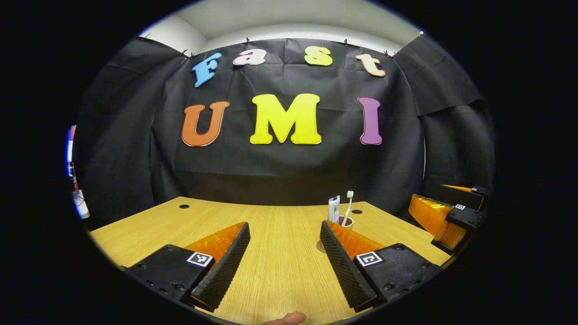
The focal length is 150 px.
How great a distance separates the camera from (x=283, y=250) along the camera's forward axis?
31.5 centimetres

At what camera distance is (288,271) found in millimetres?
232

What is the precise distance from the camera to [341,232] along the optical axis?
4.65 inches

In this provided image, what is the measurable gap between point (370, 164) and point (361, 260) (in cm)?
62.8

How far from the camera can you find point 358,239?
0.325 ft

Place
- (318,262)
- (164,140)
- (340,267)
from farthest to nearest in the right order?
(164,140) > (318,262) > (340,267)

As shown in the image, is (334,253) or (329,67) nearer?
(334,253)

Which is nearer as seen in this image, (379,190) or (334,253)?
(334,253)

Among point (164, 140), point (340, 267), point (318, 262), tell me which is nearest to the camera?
point (340, 267)

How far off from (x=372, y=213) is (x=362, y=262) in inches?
21.60

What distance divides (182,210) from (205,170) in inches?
9.19

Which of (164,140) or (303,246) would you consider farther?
(164,140)

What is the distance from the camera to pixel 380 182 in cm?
57.9

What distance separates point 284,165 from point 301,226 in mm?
282

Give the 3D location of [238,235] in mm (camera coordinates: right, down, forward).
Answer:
(-46, 73, 115)

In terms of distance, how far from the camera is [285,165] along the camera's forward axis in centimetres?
59.1

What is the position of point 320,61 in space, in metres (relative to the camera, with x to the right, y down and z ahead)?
(0.178, -0.644, 0.563)

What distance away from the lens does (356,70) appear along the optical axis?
0.558 meters

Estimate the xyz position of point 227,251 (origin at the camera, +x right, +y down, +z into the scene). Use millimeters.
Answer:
(-46, 75, 86)

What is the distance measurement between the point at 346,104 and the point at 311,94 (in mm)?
170

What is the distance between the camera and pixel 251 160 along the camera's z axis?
606 millimetres

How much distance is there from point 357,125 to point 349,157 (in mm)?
167

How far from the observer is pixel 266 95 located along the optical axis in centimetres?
57.0
